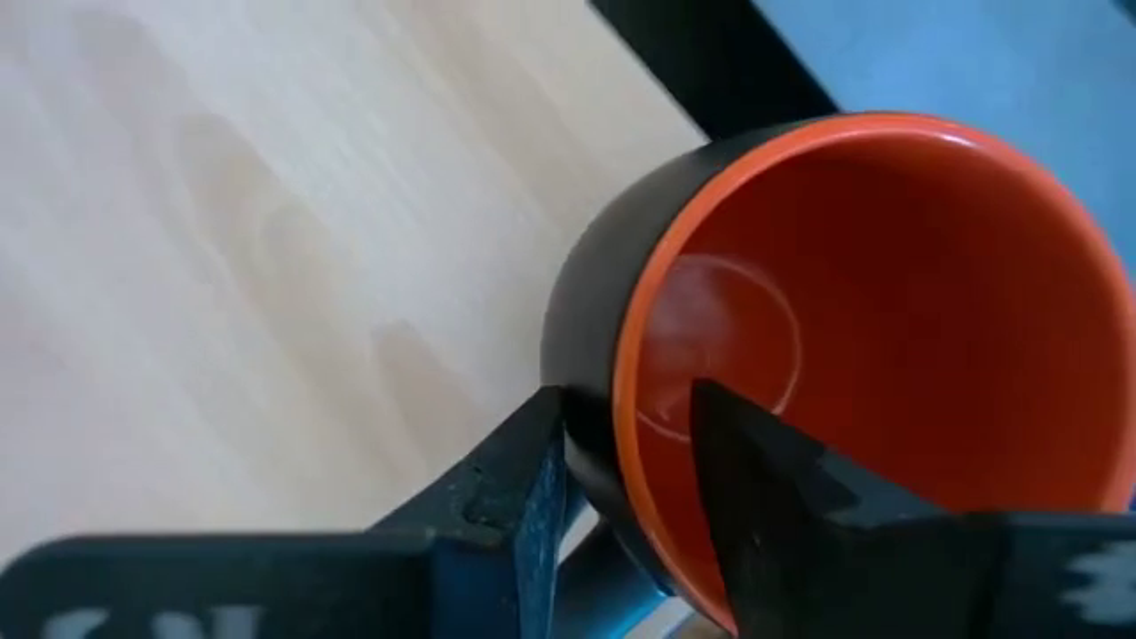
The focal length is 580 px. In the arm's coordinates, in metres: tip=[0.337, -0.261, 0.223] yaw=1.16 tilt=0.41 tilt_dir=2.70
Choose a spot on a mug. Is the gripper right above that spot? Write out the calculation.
Mug: at (849, 265)
Going straight down, the gripper lands at: (623, 419)
Error right in the image ≈ 0.056 m
Error up in the image ≈ 0.033 m
Image right, in the arm's axes = (cos(yaw), sin(yaw)) = (cos(1.16), sin(1.16)) = (0.399, 0.917)
Image up, in the arm's axes = (-sin(yaw), cos(yaw)) = (-0.917, 0.399)
Move = error right × image right + error up × image up = 0.056 × (0.399, 0.917) + 0.033 × (-0.917, 0.399) = (-0.008, 0.065) m
Target = tip + move = (0.337, -0.261) + (-0.008, 0.065) = (0.329, -0.196) m
Length of the move = √((-0.008)² + 0.065²) = 0.065 m
Lined up (within 0.02 m)? 0.065 ≥ 0.02, so no
